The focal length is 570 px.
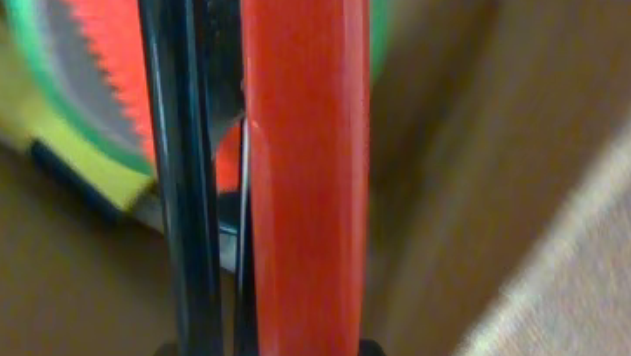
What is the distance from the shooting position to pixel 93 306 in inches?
5.20

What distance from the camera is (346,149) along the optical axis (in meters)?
0.065

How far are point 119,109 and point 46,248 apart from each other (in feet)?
0.135

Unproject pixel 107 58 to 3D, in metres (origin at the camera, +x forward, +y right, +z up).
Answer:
(0.124, -0.047, 0.027)

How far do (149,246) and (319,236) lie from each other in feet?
0.389

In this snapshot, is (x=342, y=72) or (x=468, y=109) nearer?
(x=342, y=72)

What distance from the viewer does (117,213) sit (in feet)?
0.535

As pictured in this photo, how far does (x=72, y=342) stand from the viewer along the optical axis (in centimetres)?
11.7

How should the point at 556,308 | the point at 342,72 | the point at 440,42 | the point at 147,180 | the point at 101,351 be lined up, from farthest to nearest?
the point at 556,308
the point at 440,42
the point at 147,180
the point at 101,351
the point at 342,72

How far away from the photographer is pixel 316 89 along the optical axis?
0.204 feet

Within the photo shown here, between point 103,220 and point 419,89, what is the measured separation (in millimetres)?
110

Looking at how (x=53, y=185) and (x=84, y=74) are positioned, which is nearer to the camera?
(x=84, y=74)

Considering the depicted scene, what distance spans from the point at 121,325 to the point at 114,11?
0.073 metres

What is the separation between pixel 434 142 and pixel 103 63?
0.112 metres

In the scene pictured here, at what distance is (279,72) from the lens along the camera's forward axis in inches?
2.41

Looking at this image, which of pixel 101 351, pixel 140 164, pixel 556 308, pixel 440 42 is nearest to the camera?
pixel 101 351

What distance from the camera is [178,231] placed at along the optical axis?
0.232 ft

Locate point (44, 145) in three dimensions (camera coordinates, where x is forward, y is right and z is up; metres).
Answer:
(0.158, -0.079, 0.009)

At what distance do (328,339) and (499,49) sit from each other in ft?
0.471

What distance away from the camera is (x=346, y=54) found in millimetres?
62

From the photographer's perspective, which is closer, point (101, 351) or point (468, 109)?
point (101, 351)

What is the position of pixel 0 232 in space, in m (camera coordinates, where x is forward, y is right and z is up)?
(0.134, -0.078, -0.014)

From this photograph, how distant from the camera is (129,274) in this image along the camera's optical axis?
0.153m
